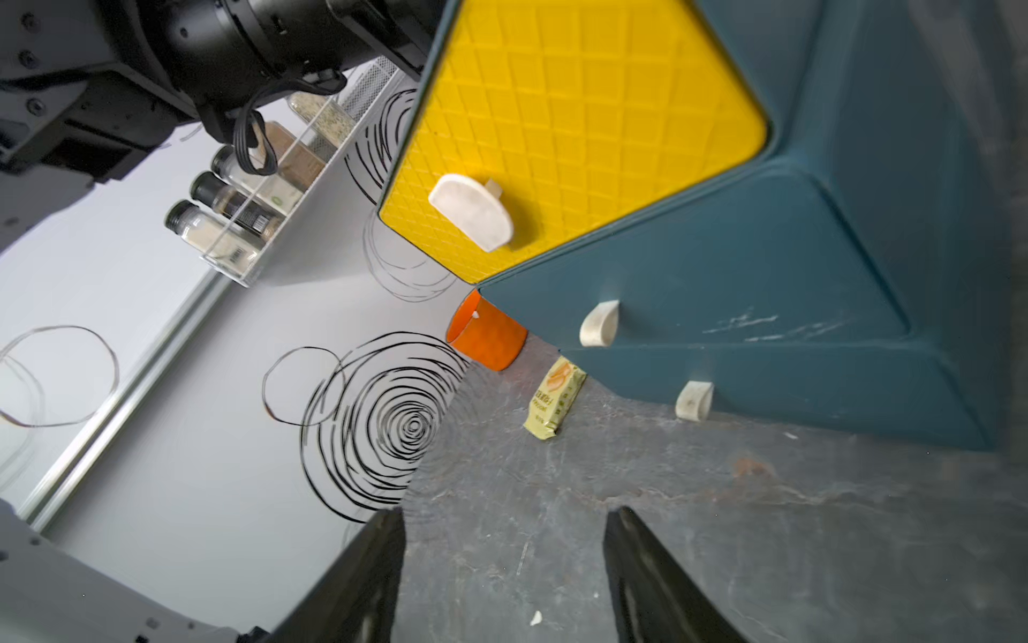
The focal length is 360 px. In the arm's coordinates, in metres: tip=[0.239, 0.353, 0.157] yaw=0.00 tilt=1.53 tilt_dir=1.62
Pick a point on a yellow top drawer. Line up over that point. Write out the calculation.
Yellow top drawer: pixel (584, 110)
Going straight down, the gripper lands: below the picture
Gap right in the picture ≈ 0.082 m
Gap up in the picture ≈ 0.045 m
Picture right, in the arm's axes = (cos(yaw), sin(yaw)) = (cos(0.00), sin(0.00)) = (1.000, 0.000)
Picture up, in the arm's axes = (-sin(yaw), cos(yaw)) = (0.000, 1.000)
Move = gap right × picture right + gap up × picture up = 0.082 × (1.000, 0.000) + 0.045 × (0.000, 1.000) = (0.082, 0.045) m
Target = tip + move = (0.239, 0.353) + (0.082, 0.045) = (0.321, 0.398) m
Distance to move = √(0.082² + 0.045²) = 0.094 m
Already lined up (within 0.02 m)? 0.094 ≥ 0.02, so no
